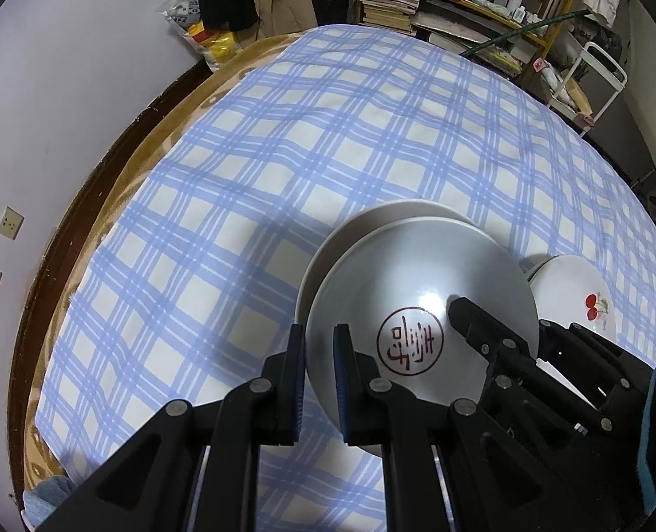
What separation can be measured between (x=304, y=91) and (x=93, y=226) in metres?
0.387

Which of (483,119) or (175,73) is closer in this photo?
(483,119)

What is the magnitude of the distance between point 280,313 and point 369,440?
0.432 ft

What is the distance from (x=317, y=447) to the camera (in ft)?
0.525

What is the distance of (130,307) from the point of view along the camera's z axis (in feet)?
0.621

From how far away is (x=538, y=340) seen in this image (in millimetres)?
104

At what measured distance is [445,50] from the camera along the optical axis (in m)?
0.322

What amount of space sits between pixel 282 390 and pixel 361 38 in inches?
18.60

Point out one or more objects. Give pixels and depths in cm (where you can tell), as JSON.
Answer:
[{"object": "red round seal", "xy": [418, 311], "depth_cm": 15.3}, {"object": "tablecloth", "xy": [325, 150], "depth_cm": 23.0}, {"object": "wider cream bowl", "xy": [330, 252], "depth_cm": 16.0}, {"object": "white cart", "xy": [591, 80]}]

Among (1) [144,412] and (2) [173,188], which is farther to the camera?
(2) [173,188]

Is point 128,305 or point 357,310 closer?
point 357,310

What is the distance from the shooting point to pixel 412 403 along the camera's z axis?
68 millimetres

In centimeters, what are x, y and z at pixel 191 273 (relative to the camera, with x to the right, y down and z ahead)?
(-10.6, 0.6, 19.5)

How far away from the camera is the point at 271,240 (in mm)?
203

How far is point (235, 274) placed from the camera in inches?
7.65

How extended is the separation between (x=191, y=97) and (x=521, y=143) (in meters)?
0.500

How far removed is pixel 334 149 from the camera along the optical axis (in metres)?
0.231

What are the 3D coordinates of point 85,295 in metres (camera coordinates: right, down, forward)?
(-0.239, 0.030, 0.191)
